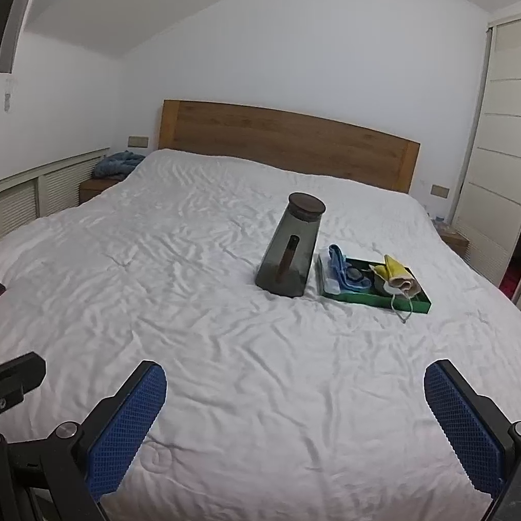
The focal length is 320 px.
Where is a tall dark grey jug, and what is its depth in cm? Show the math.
Pixel: (283, 274)
Edges: (276, 293), (307, 195)
Apparent size = √((307 - 276)² + (293 - 195)²) = 103 px
True size ≈ 27.1 cm
Distance from the camera = focal length · true size / apparent size = 320 · 27.1 / 103 = 84.2 cm
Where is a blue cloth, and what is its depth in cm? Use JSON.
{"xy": [117, 165], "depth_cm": 187.9}
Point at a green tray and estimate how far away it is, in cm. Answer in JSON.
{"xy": [371, 297], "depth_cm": 84.8}
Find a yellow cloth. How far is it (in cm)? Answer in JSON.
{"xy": [393, 271], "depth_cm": 89.3}
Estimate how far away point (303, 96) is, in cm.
201.0
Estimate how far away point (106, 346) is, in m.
0.520
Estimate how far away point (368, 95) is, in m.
2.014
